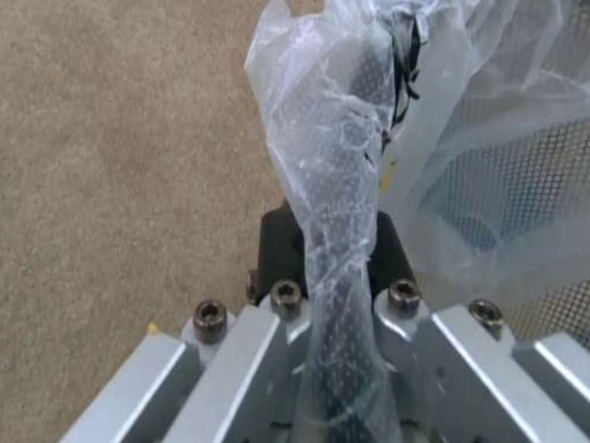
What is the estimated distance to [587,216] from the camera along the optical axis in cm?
19.2

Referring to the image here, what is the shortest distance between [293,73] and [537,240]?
0.559 feet

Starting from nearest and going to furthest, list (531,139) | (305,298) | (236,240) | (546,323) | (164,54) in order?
(305,298)
(531,139)
(546,323)
(236,240)
(164,54)

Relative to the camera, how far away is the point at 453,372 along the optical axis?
8.2 cm

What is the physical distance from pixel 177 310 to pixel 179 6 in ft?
1.099

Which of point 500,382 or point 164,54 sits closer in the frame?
point 500,382

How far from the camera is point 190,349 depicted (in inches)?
3.38

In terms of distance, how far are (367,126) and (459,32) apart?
4.5cm

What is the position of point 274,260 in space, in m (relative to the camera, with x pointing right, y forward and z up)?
(-0.006, 0.115, -0.009)

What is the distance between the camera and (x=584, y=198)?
7.43 inches

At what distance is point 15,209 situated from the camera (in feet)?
1.123

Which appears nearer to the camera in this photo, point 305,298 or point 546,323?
point 305,298

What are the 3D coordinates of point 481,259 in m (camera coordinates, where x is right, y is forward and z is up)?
(0.111, 0.227, -0.017)

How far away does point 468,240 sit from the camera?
0.224 meters

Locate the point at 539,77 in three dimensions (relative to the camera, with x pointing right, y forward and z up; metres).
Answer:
(0.101, 0.156, 0.045)

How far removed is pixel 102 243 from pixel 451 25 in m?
0.337

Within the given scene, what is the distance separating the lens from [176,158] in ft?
1.371

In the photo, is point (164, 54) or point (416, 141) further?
point (164, 54)

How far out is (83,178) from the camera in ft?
1.230

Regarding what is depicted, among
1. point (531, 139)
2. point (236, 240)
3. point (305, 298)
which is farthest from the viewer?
point (236, 240)

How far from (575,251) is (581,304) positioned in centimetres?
2.4

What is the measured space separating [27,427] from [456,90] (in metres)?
0.336

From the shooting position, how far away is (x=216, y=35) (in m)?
0.518
